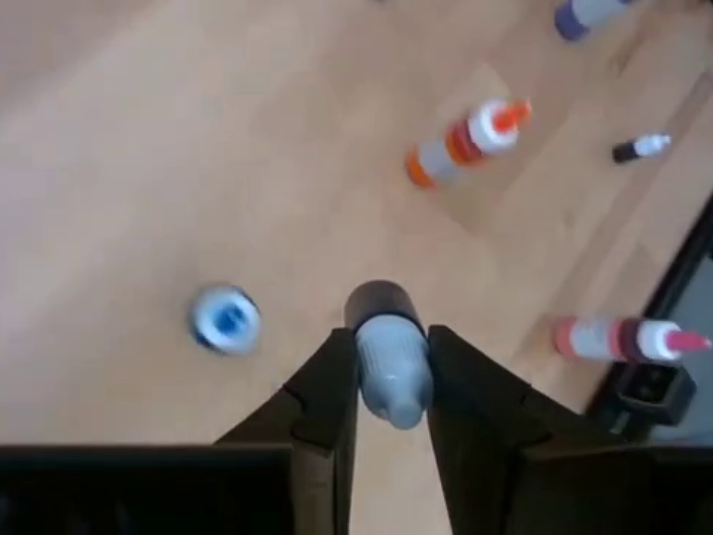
In this photo, of the small grey-capped bottle at (389,364) and the surface at (486,245), the more distant one is the surface at (486,245).
The camera is separated from the surface at (287,229) by 34 cm.
The surface at (281,228) and the surface at (501,326) differ in depth, and the closer of them is the surface at (281,228).
Of the pair the surface at (553,393) and the surface at (658,329), the one farther out is the surface at (553,393).
In camera coordinates, the surface at (167,296) has a depth of 31 cm.
